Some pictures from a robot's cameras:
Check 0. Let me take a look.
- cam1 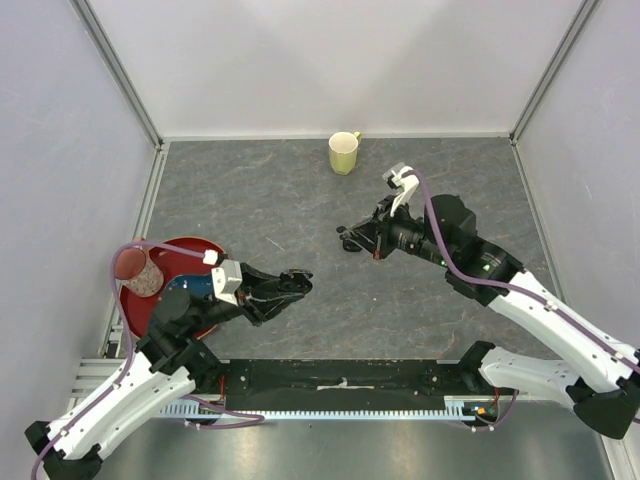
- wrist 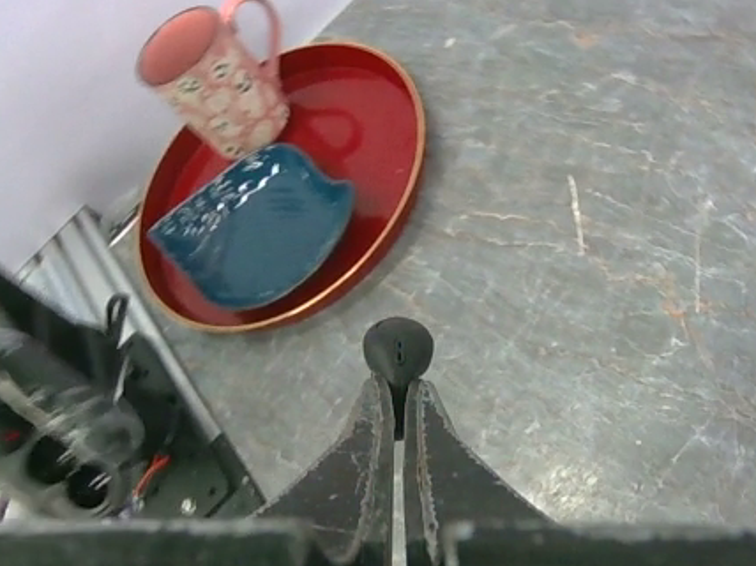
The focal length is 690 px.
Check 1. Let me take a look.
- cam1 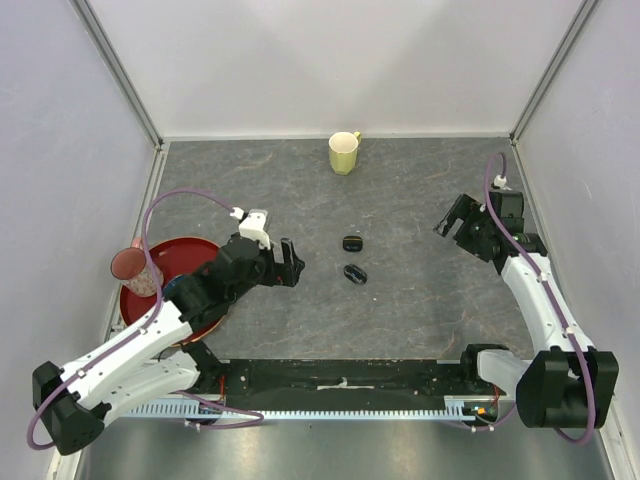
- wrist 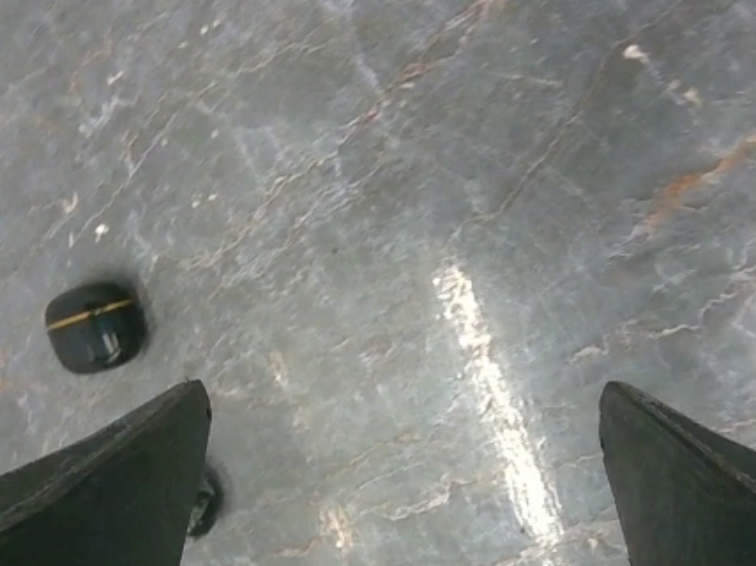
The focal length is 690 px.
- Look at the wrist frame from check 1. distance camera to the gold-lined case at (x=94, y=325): 0.335 meters
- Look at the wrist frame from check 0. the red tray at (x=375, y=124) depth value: 0.624 meters
